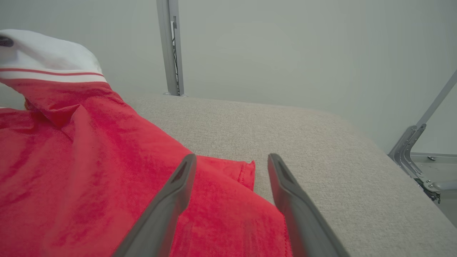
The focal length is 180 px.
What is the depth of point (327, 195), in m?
0.198
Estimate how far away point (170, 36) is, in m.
0.610
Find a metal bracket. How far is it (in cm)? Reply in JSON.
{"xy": [407, 150], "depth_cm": 76.6}
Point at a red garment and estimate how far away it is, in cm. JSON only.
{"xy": [89, 161], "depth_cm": 18.2}
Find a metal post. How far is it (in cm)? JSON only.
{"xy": [169, 46], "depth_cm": 62.8}
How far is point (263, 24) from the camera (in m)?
0.564
